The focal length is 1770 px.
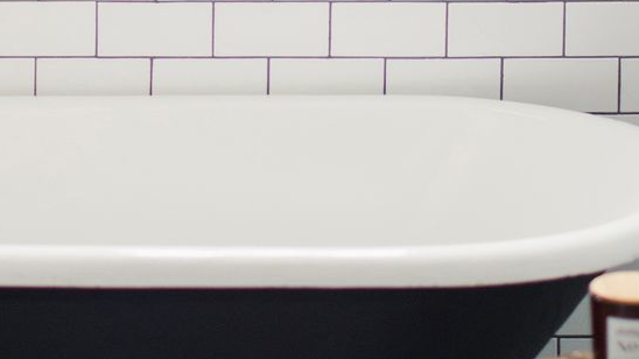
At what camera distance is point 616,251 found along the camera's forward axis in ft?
7.10

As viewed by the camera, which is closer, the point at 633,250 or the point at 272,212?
the point at 633,250

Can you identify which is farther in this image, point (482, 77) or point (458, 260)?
point (482, 77)

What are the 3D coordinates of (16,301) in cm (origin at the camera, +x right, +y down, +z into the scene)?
(-37, 15, 214)

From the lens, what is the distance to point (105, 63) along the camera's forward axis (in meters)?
3.05

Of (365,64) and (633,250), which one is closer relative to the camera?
(633,250)

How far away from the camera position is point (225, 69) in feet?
10.00

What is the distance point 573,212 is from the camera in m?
2.78

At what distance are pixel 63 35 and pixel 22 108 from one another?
177 millimetres

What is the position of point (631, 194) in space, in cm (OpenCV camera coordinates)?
(47, 2, 265)

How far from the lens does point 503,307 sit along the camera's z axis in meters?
2.19

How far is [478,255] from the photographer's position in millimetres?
2101

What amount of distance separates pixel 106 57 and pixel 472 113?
644 millimetres

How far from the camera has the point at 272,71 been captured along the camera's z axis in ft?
10.0

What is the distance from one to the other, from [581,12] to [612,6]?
54mm

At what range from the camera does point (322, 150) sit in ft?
9.67

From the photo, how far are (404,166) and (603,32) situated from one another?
1.36ft

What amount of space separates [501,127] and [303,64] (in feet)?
1.24

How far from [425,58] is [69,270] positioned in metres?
1.11

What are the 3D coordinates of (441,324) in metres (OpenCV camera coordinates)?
(0.15, 0.18, 2.19)

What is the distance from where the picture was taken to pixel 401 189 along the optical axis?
117 inches
